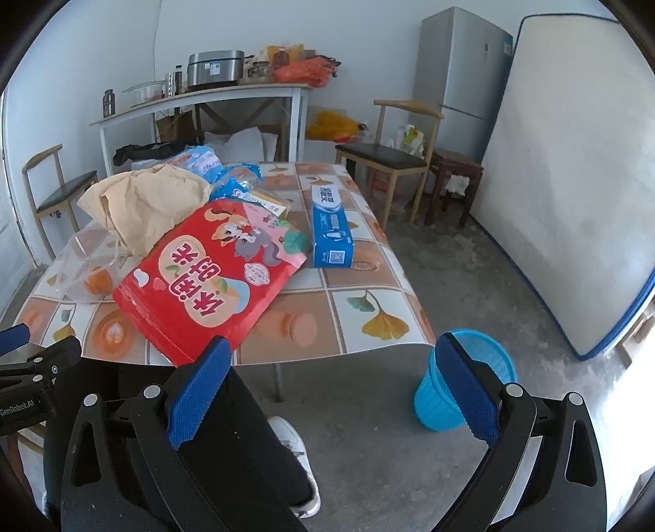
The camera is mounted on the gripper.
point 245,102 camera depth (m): 1.7
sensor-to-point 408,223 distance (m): 1.4
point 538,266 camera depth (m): 1.0
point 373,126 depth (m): 2.0
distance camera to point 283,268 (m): 0.3
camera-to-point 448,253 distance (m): 1.2
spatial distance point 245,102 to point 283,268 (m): 2.1
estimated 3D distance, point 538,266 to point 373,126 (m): 1.7
